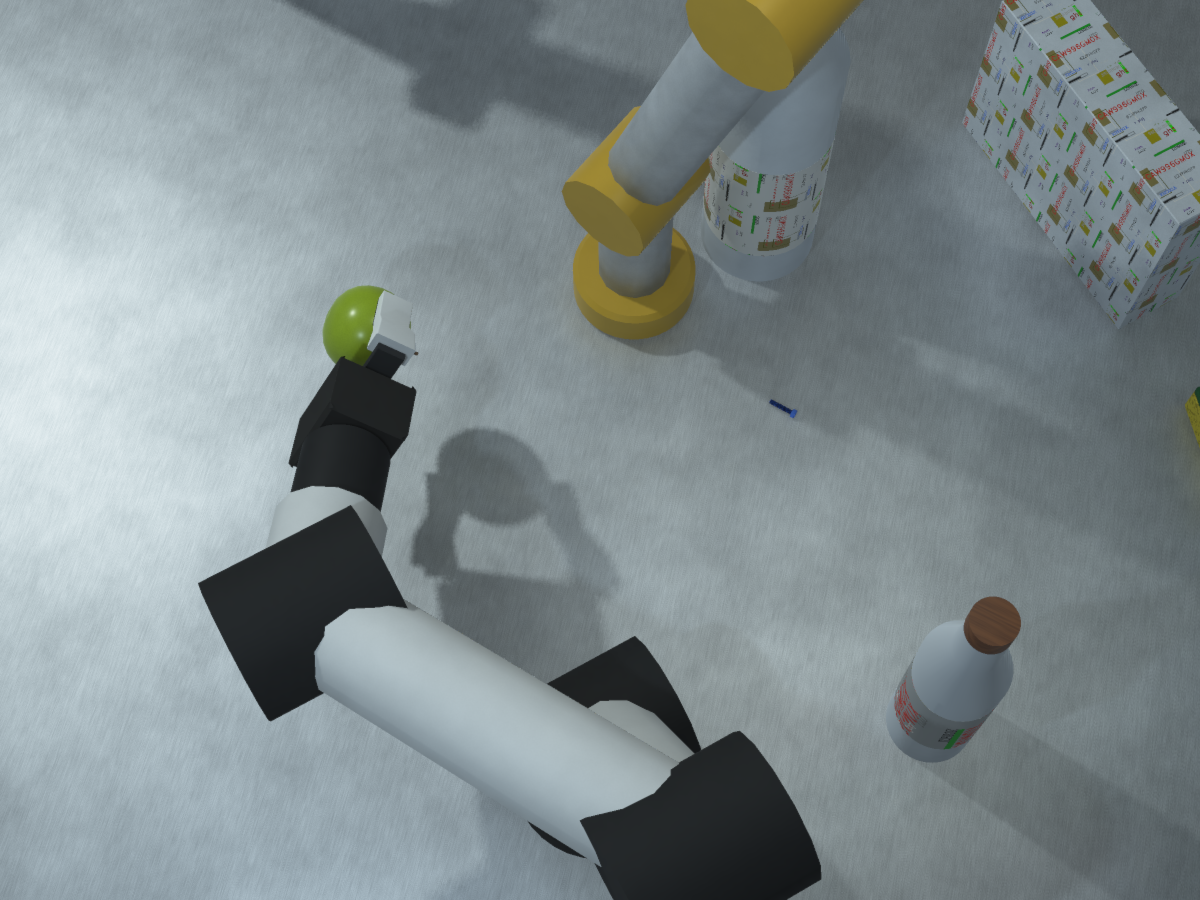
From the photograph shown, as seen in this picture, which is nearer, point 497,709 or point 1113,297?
point 497,709

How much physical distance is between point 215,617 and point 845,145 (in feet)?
2.22

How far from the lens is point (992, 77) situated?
135.0 cm

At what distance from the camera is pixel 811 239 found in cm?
136.4

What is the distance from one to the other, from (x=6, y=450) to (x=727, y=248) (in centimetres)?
55.9

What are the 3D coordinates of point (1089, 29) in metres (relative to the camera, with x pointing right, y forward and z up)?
(0.350, 1.273, 0.300)

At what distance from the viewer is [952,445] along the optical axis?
1.32 metres

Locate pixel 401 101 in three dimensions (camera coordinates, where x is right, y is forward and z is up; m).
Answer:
(-0.160, 1.441, 0.282)

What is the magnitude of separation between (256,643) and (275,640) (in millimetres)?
11

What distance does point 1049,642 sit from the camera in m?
1.26

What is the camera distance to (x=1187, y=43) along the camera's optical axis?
57.43 inches

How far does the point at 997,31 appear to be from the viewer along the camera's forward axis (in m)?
1.31

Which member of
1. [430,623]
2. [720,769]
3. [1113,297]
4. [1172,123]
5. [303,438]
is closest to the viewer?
[720,769]

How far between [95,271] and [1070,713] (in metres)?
0.80

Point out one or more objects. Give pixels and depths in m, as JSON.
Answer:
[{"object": "bottle", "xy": [954, 682], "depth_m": 1.086}]

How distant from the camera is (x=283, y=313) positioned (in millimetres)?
1367

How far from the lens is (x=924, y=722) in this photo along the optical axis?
115.3cm

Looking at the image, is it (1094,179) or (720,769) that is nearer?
(720,769)
